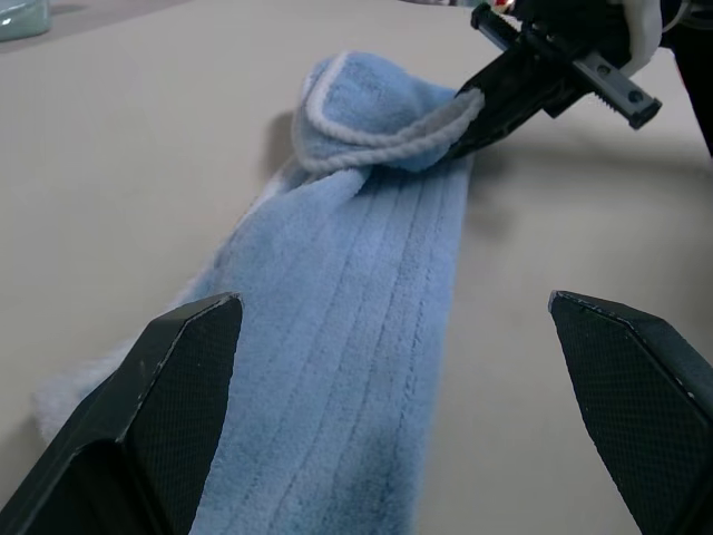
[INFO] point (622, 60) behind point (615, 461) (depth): 0.134 m
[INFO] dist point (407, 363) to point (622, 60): 0.184 m
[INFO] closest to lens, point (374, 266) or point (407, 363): point (407, 363)
